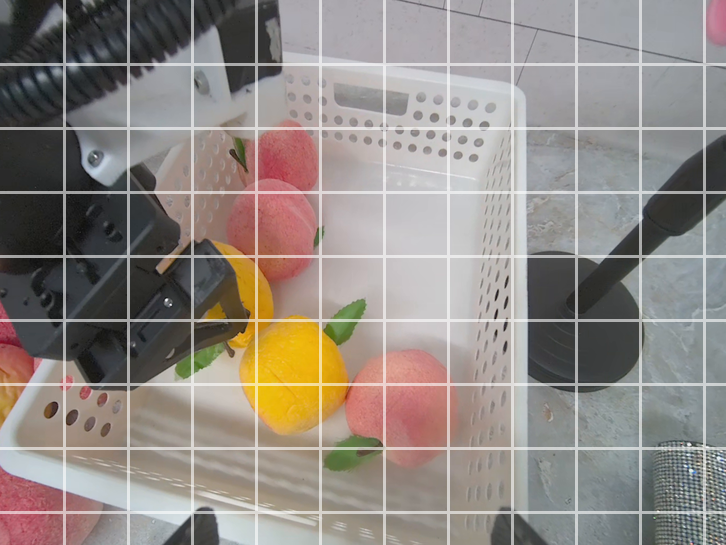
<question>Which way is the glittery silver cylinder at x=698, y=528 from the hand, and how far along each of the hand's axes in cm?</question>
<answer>right 19 / down 10 / forward 7</answer>
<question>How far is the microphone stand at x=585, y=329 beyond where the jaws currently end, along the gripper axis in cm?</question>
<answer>18</answer>
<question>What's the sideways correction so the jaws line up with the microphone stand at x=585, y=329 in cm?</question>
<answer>right 18</answer>
